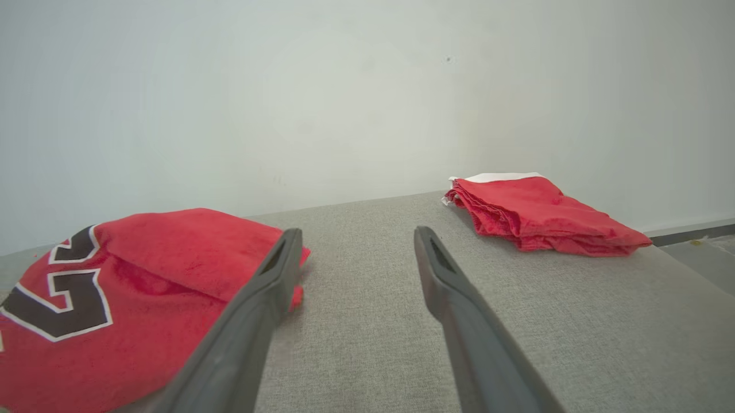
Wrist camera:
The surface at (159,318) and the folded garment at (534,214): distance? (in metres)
About 0.332 metres.

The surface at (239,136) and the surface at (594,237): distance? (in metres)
About 0.611 metres.

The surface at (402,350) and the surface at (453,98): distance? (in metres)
About 0.527 metres.

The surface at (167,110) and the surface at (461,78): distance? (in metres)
About 0.592 metres.

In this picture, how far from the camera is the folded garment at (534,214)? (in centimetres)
About 27.2 centimetres.

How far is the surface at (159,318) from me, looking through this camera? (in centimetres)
About 19.9 centimetres.

